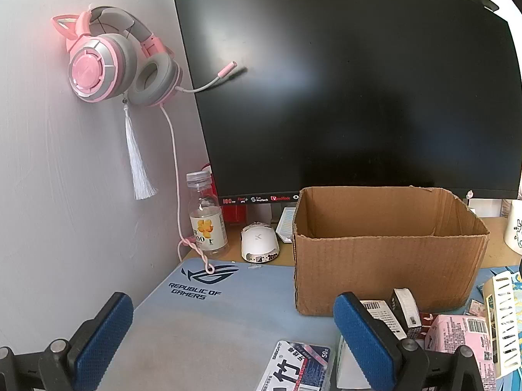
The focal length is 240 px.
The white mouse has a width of 6.2 cm.
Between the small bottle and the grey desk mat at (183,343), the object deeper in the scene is the small bottle.
